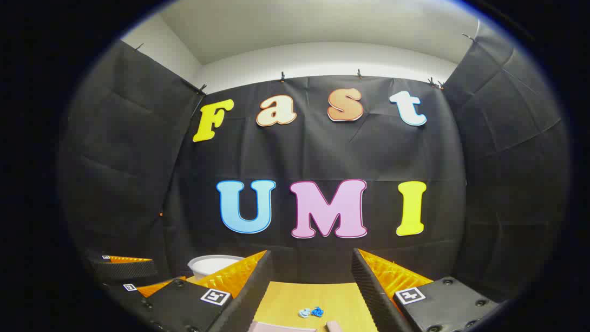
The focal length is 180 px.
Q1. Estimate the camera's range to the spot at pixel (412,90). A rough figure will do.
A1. Looking through the camera, the spot at pixel (412,90) is about 0.80 m away.

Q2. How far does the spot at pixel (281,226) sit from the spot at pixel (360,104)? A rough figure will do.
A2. The Euclidean distance from the spot at pixel (360,104) to the spot at pixel (281,226) measures 0.80 m.

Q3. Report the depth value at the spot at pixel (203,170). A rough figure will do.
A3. From the viewpoint of this photo, the spot at pixel (203,170) is 0.87 m away.

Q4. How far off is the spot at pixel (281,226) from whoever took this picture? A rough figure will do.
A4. The spot at pixel (281,226) lies at roughly 0.75 m from the camera.

